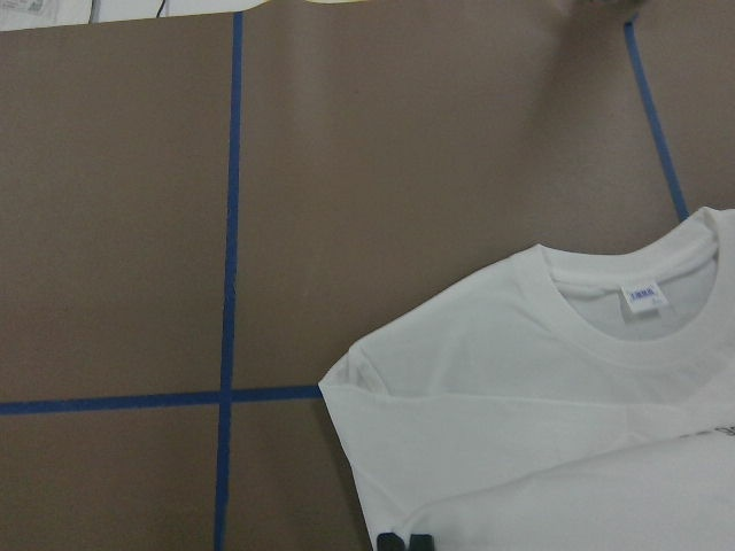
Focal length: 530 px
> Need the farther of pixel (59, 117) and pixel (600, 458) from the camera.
pixel (59, 117)
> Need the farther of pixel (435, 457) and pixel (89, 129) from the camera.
pixel (89, 129)
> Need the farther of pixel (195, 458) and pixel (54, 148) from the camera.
pixel (54, 148)
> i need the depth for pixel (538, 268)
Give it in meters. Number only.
0.458
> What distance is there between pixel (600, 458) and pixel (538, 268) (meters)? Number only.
0.158
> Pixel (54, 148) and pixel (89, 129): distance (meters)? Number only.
0.038
